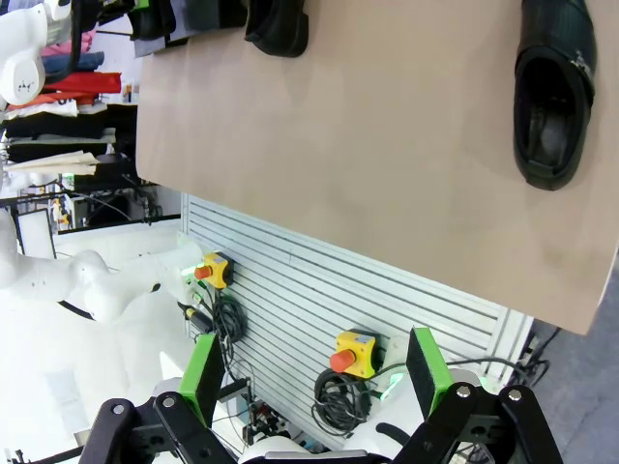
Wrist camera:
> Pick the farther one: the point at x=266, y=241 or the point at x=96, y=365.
The point at x=96, y=365
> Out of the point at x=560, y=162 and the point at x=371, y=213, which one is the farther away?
The point at x=371, y=213
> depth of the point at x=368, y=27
17.2 inches
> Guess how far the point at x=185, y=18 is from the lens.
24.0 inches
